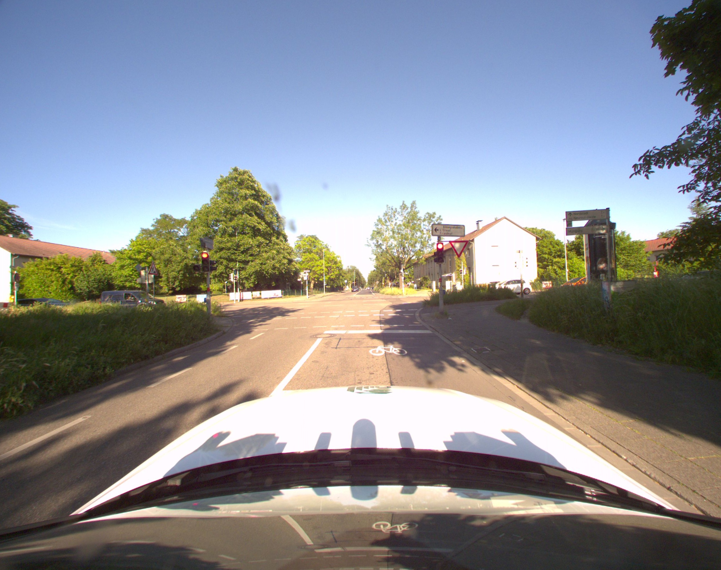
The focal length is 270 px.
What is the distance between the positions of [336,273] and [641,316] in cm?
5121

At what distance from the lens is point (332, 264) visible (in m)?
59.0

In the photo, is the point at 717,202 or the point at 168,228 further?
the point at 168,228

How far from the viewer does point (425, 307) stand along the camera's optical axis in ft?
50.5

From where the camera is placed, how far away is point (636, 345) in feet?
16.5

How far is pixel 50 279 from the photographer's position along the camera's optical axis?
31527 millimetres

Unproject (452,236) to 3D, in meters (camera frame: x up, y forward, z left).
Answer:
(1.96, 11.43, -3.69)

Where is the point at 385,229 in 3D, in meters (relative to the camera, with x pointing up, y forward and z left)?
(8.21, 41.73, -3.04)

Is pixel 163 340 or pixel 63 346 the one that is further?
pixel 163 340

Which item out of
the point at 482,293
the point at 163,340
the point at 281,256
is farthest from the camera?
the point at 281,256

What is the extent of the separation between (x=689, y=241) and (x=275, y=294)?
33202mm

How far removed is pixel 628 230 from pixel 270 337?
141 ft

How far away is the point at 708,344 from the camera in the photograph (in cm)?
426

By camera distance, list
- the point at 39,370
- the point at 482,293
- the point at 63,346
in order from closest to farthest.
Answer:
the point at 39,370 → the point at 63,346 → the point at 482,293

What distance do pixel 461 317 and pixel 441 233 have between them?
3542 mm

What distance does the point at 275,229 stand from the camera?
3643cm

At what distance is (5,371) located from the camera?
13.5 ft

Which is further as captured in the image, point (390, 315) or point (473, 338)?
point (390, 315)

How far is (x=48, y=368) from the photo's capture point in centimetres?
414

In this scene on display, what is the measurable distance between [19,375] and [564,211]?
10.9 meters

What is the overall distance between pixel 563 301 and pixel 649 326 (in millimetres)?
2505

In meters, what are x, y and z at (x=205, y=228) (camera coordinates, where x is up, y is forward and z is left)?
(6.10, 30.43, 18.02)

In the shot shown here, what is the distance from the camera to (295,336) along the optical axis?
819 centimetres
